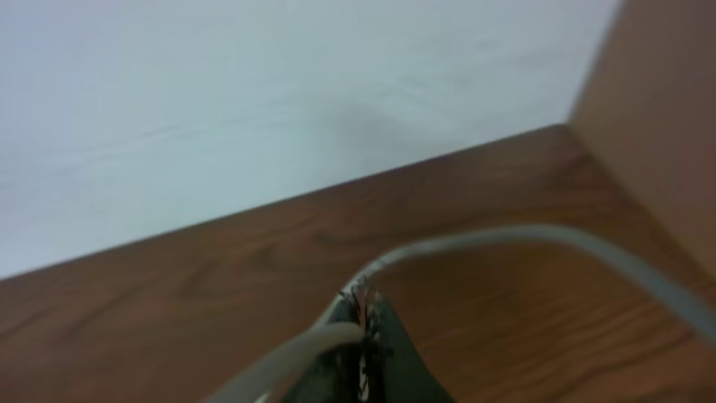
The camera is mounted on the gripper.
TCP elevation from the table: 29.0 cm.
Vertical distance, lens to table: 38.6 cm.
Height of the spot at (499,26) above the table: 17.5 cm.
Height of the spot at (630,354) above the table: 0.0 cm.
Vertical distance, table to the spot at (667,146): 7.9 cm.
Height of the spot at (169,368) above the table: 0.0 cm.
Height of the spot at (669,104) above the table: 11.7 cm.
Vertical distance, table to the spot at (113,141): 15.5 cm.
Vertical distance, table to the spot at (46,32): 26.3 cm.
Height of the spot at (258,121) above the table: 13.3 cm.
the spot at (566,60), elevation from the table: 11.0 cm.
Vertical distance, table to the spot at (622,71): 11.3 cm.
